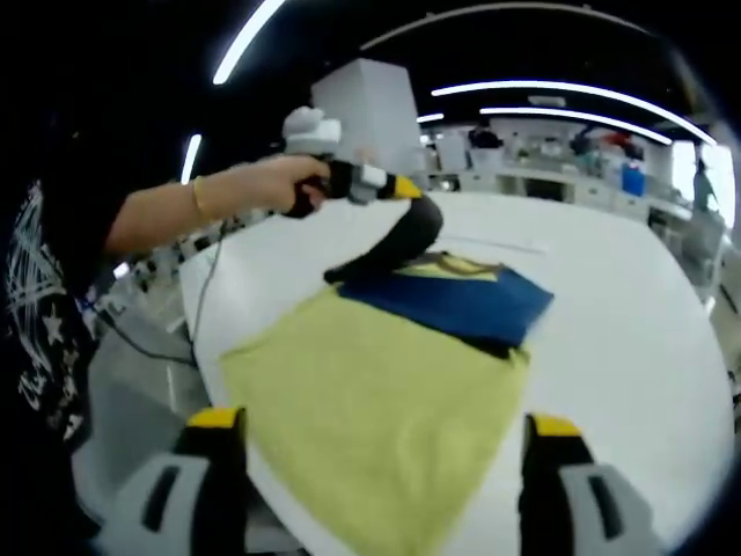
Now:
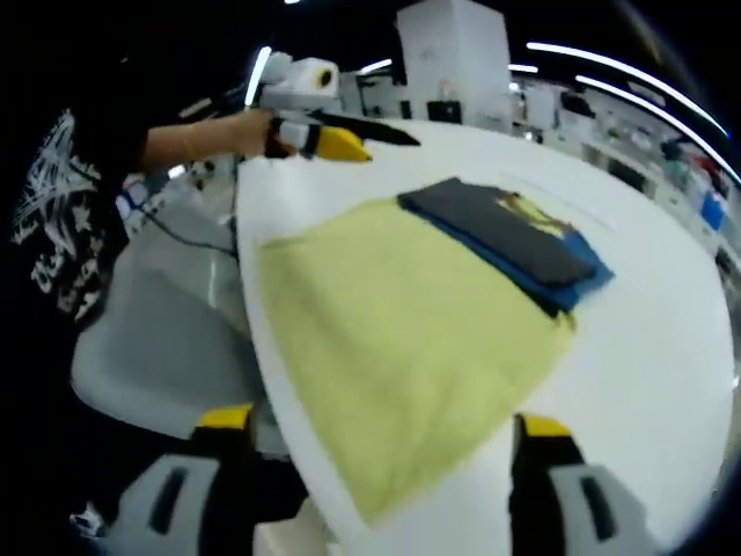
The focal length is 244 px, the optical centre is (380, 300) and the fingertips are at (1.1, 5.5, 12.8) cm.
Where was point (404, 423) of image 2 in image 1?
[400, 492]
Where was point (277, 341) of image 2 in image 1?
[259, 451]
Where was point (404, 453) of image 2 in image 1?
[409, 517]
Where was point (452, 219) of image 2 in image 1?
[389, 297]
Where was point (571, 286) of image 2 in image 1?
[515, 322]
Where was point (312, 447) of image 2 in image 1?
[323, 537]
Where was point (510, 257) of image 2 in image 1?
[450, 317]
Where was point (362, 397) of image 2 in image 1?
[355, 482]
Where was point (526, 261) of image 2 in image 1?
[466, 314]
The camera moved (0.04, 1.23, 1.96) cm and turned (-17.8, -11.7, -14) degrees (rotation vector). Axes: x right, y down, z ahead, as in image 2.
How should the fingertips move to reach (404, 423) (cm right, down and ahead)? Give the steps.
Same point in image 1: (400, 492)
Lens distortion: too large to triangulate
Estimated depth ≈ 15.7 cm
Right of the camera ≈ 1.7 cm
Down from the camera ≈ 8.7 cm
Offset = (right, down, depth) − fingertips = (1.7, 8.7, 15.7) − (1.1, 5.5, 12.8) = (0.6, 3.2, 2.9) cm
Between the fingers? no
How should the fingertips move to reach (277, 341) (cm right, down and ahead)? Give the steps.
Same point in image 1: (259, 451)
Lens distortion: too large to triangulate
Estimated depth ≈ 22.3 cm
Right of the camera ≈ -10.2 cm
Down from the camera ≈ 4.0 cm
Offset = (right, down, depth) − fingertips = (-10.2, 4.0, 22.3) − (1.1, 5.5, 12.8) = (-11.3, -1.5, 9.5) cm
Between the fingers? no
